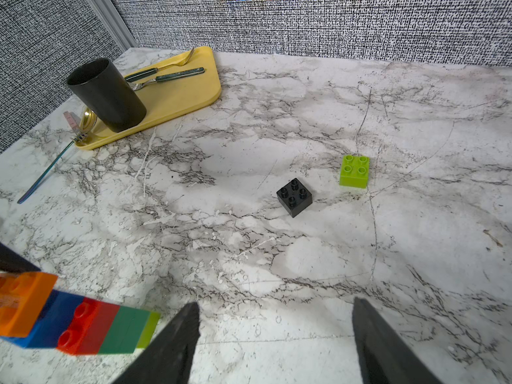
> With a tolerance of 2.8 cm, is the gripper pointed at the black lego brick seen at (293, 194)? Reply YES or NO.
NO
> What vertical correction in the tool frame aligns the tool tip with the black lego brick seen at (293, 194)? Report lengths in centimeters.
down 3.7 cm
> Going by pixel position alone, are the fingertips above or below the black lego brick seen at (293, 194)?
below
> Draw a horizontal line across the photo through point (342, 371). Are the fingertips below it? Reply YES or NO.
NO
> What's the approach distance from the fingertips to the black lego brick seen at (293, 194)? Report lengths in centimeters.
17.9 cm
